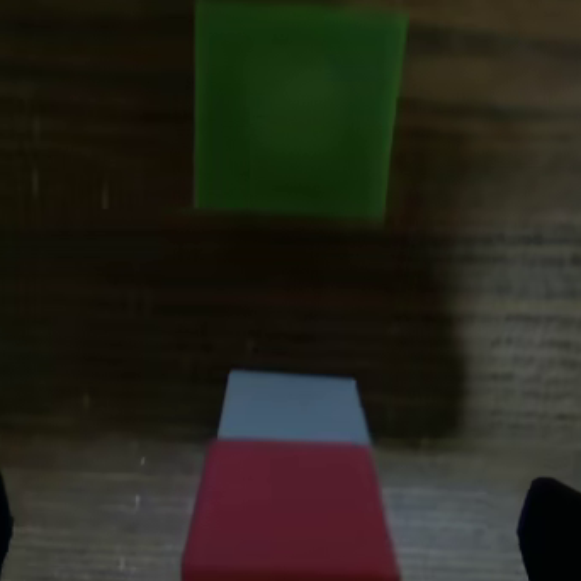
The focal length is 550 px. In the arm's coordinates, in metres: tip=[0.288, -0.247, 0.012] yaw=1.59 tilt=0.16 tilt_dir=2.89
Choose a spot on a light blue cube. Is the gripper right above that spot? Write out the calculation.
Light blue cube: at (296, 408)
Where the gripper would land: (261, 441)
Error right in the picture: about 0.006 m
Error up in the picture: about 0.016 m
Picture right, in the arm's axes = (cos(yaw), sin(yaw)) = (cos(1.59), sin(1.59)) = (-0.019, 1.000)
Picture up, in the arm's axes = (-sin(yaw), cos(yaw)) = (-1.000, -0.019)
Move = error right * picture right + error up * picture up = 0.006 * (-0.019, 1.000) + 0.016 * (-1.000, -0.019) = (-0.016, 0.006) m
Target = tip + move = (0.288, -0.247) + (-0.016, 0.006) = (0.272, -0.241) m
Distance to move = sqrt((-0.016)^2 + 0.006^2) = 0.017 m
Lined up (within 0.02 m)? 0.017 < 0.02, so yes
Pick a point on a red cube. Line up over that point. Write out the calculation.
Red cube: at (291, 527)
Where the gripper would land: (261, 441)
Error right in the picture: about 0.004 m
Error up in the picture: about 0.016 m (as if seen from straight overhead; perspective puts the point's pixel below the landing spot)
Picture right, in the arm's axes = (cos(yaw), sin(yaw)) = (cos(1.59), sin(1.59)) = (-0.019, 1.000)
Picture up, in the arm's axes = (-sin(yaw), cos(yaw)) = (-1.000, -0.019)
Move = error right * picture right + error up * picture up = 0.004 * (-0.019, 1.000) + 0.016 * (-1.000, -0.019) = (-0.016, 0.004) m
Target = tip + move = (0.288, -0.247) + (-0.016, 0.004) = (0.272, -0.243) m
Distance to move = sqrt((-0.016)^2 + 0.004^2) = 0.016 m
Lined up already (within 0.02 m)? 0.016 < 0.02, so yes
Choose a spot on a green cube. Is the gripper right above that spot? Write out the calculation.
Green cube: at (298, 107)
Where the gripper would land: (261, 441)
Error right in the picture: about 0.005 m
Error up in the picture: about 0.066 m
Picture right, in the arm's axes = (cos(yaw), sin(yaw)) = (cos(1.59), sin(1.59)) = (-0.019, 1.000)
Picture up, in the arm's axes = (-sin(yaw), cos(yaw)) = (-1.000, -0.019)
Move = error right * picture right + error up * picture up = 0.005 * (-0.019, 1.000) + 0.066 * (-1.000, -0.019) = (-0.066, 0.004) m
Target = tip + move = (0.288, -0.247) + (-0.066, 0.004) = (0.222, -0.243) m
Distance to move = sqrt((-0.066)^2 + 0.004^2) = 0.066 m
Lined up (within 0.02 m)? 0.066 >= 0.02, so no
